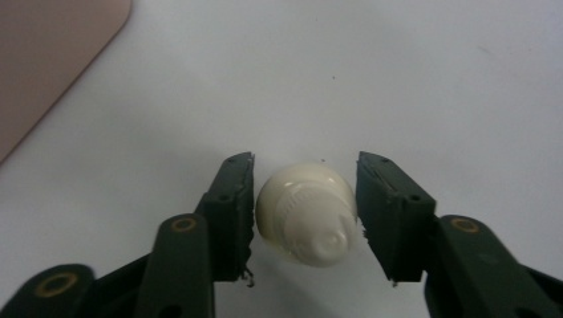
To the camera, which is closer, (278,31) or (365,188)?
(365,188)

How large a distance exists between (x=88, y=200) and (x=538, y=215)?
0.216 m

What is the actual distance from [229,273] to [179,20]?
122mm

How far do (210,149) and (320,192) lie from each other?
73 millimetres

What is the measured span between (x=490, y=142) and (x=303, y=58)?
0.100 metres

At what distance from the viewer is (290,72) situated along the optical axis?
139 millimetres

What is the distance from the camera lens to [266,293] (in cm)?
13.5

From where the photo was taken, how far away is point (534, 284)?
51mm

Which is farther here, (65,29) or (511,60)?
(511,60)

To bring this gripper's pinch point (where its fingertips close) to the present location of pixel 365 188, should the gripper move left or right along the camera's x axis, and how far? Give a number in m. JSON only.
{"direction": "right", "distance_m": 0.018}

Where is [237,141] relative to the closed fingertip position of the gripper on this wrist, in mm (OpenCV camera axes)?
(-30, -15, 25)

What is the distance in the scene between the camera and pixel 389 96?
0.458 ft

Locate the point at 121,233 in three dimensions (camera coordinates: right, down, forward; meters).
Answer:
(-0.075, 0.035, 0.135)

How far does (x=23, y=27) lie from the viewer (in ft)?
0.324

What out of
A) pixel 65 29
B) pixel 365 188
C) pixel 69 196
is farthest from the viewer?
pixel 69 196

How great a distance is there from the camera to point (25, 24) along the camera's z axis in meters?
0.099

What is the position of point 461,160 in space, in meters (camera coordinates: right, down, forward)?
(0.087, 0.001, 0.139)

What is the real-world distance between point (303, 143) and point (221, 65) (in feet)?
0.179

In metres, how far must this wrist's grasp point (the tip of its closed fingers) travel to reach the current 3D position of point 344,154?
0.035

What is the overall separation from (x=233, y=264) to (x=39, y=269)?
0.119 meters

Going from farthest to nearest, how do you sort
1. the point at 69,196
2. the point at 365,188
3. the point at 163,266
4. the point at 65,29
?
1. the point at 69,196
2. the point at 65,29
3. the point at 365,188
4. the point at 163,266

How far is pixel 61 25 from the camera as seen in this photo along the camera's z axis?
0.361 feet

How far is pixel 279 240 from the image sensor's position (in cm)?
8.4

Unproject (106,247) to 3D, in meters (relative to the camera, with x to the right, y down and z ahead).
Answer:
(-0.082, 0.042, 0.135)

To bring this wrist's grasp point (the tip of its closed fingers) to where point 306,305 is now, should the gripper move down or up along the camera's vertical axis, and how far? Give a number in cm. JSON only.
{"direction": "down", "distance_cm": 6.3}

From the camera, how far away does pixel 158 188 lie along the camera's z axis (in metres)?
0.136
